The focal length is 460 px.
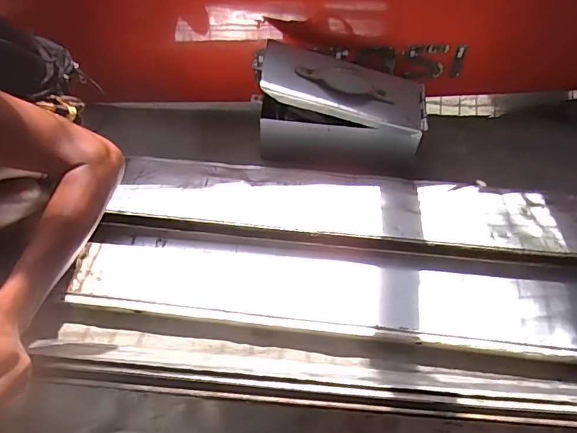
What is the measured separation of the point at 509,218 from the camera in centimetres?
91.3

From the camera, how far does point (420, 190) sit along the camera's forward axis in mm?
969

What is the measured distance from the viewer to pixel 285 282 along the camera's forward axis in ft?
2.795

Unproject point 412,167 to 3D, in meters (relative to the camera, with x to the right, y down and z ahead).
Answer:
(0.283, -0.111, 1.047)

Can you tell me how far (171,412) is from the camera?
0.705 m

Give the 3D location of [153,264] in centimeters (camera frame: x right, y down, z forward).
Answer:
(-25.4, 9.0, 87.5)

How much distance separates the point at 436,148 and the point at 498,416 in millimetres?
678

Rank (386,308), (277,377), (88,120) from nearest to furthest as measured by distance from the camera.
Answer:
(277,377) < (386,308) < (88,120)

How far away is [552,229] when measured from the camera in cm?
88.7

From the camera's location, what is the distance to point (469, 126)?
1204 millimetres

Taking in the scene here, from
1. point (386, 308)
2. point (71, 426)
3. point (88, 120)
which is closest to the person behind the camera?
point (71, 426)

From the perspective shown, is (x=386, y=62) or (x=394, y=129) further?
(x=386, y=62)

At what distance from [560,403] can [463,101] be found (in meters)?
0.841

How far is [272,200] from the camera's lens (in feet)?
3.039

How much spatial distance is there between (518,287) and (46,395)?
32.53 inches

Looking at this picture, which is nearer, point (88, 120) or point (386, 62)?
point (386, 62)

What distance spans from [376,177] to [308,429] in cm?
55.1

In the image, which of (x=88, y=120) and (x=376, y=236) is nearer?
(x=376, y=236)

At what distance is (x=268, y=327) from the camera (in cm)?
82.5

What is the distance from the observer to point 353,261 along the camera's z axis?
34.13 inches

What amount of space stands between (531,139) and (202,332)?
95.6 centimetres

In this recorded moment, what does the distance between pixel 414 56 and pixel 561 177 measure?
1.471 feet

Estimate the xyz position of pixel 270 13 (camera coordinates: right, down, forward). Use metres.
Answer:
(-0.063, -0.710, 1.614)
